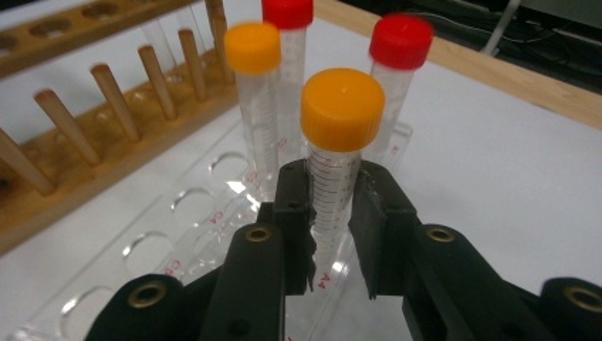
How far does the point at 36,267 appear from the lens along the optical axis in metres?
0.178

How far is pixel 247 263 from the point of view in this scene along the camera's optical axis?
0.197ft

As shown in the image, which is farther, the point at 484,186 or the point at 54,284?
the point at 484,186

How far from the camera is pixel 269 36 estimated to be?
0.111 metres

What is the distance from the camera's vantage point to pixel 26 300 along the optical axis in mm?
167

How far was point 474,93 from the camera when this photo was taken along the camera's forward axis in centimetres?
29.1

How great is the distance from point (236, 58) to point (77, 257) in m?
0.160

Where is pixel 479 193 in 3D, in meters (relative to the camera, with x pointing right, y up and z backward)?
(0.127, -0.017, -0.218)

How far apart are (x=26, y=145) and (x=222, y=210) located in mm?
188

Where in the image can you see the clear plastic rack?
(176, 235)

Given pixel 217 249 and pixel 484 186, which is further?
pixel 484 186

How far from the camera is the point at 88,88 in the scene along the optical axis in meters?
0.281

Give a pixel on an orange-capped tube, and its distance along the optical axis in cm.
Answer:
(341,107), 6.3 cm

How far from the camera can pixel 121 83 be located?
0.289 m

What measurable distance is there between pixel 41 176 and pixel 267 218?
175 mm

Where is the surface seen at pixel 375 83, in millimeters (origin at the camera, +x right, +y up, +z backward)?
(16, 19, -67)

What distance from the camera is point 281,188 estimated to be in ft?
0.275

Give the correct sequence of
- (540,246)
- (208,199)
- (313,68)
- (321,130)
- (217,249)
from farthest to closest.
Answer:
(313,68) > (540,246) > (208,199) > (217,249) > (321,130)

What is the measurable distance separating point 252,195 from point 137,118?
0.509 ft
